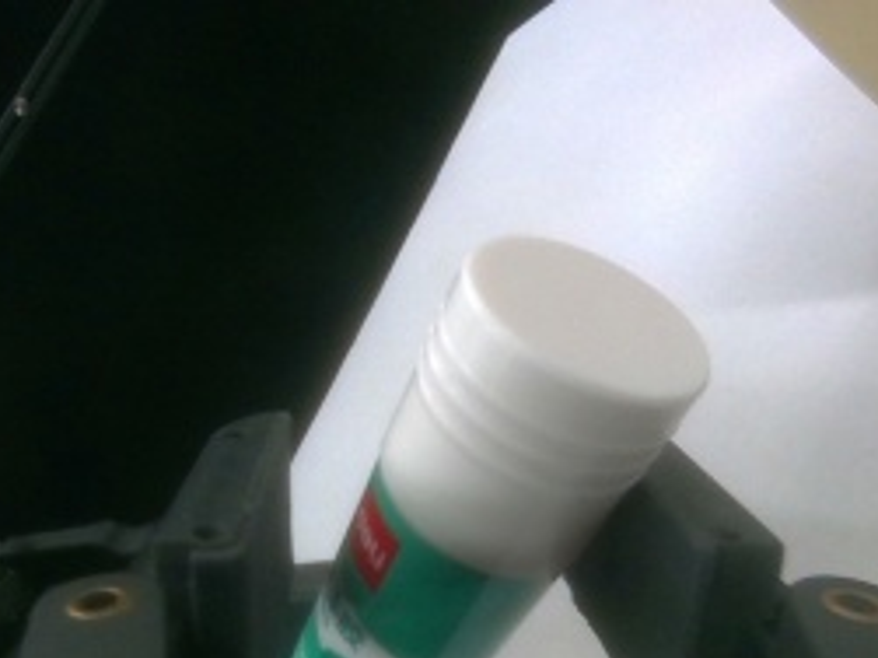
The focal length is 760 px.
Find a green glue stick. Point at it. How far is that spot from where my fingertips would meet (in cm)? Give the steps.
Where the fingertips would meet: pixel (422, 464), depth ≈ 11.2 cm
Green glue stick: pixel (561, 372), depth ≈ 6.6 cm
Ahead = object depth - fingertip depth = 6.6 - 11.2 = -4.6 cm
Right of the fingertips ≈ 0.8 cm
Down from the fingertips ≈ -1.1 cm
Distance = √(ahead² + right² + down²) = √((-4.6)² + 0.8² + (-1.1)²) = 4.8 cm
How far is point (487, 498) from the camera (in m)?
0.074
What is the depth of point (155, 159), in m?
1.162
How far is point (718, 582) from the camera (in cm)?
6.6
